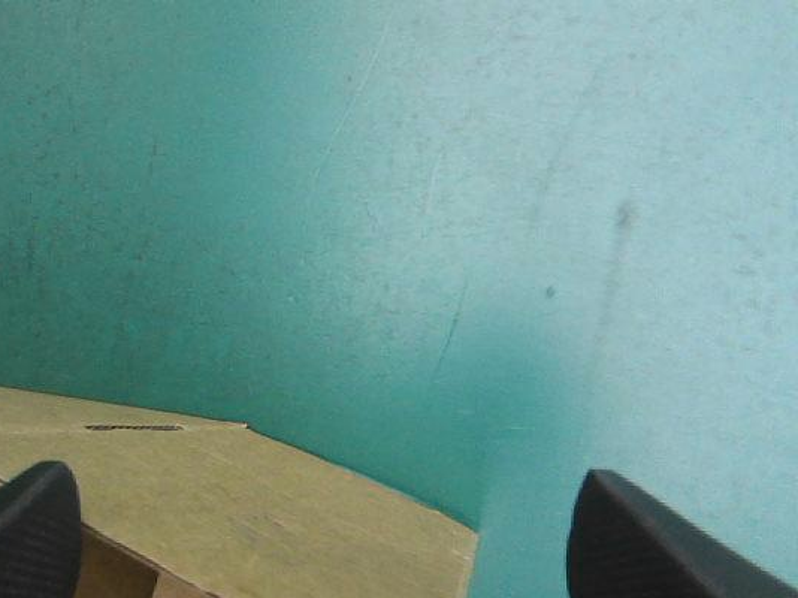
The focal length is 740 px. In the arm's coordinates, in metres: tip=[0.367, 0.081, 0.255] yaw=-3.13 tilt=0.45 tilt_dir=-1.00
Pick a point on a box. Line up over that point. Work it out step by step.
Box: at (162, 556)
Going straight down, the gripper lands at: (431, 415)
Error right in the picture ≈ -0.028 m
Error up in the picture ≈ -0.008 m
Picture right, in the arm's axes = (cos(yaw), sin(yaw)) = (cos(-3.13), sin(-3.13)) = (-1.000, -0.012)
Picture up, in the arm's axes = (-sin(yaw), cos(yaw)) = (0.012, -1.000)
Move = error right × picture right + error up × picture up = -0.028 × (-1.000, -0.012) + (-0.008) × (0.012, -1.000) = (0.028, 0.008) m
Target = tip + move = (0.367, 0.081) + (0.028, 0.008) = (0.395, 0.089) m
Length of the move = √(0.028² + 0.008²) = 0.029 m
Lined up before moving (within 0.02 m)? 0.029 ≥ 0.02, so no
